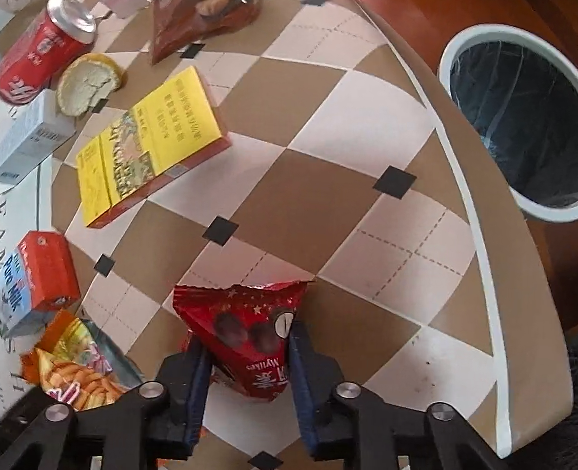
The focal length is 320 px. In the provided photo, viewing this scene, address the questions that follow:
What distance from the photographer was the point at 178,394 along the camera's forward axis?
0.07 m

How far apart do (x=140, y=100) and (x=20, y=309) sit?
159 mm

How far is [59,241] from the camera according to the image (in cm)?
17.3

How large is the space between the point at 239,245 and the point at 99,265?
0.10 metres

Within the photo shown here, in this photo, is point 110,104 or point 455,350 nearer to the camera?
point 455,350

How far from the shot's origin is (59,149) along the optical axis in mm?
198

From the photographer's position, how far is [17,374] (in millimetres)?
193

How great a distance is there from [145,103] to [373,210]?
13.8cm

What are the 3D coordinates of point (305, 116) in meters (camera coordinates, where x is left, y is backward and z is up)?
(-0.009, -0.144, 0.056)

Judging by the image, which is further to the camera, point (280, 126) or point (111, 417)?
point (280, 126)

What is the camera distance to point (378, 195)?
131 millimetres

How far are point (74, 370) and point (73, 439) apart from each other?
0.12m

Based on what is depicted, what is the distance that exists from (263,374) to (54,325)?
15.5cm

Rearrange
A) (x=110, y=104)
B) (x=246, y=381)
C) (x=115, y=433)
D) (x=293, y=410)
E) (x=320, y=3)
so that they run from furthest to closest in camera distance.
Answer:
1. (x=110, y=104)
2. (x=320, y=3)
3. (x=293, y=410)
4. (x=246, y=381)
5. (x=115, y=433)

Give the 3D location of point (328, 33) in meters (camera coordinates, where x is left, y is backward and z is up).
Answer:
(-0.025, -0.146, 0.109)

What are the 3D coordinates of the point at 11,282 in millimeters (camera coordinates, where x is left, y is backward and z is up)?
(189, -153, -31)

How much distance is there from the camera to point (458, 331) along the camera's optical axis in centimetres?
11.6

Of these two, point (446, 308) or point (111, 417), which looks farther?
point (446, 308)

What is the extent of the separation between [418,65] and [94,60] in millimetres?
211

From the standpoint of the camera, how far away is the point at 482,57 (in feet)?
1.04

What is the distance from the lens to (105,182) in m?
0.16

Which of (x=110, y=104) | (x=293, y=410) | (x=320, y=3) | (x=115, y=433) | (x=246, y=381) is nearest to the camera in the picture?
(x=115, y=433)

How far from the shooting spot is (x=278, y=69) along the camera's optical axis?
15.1 cm
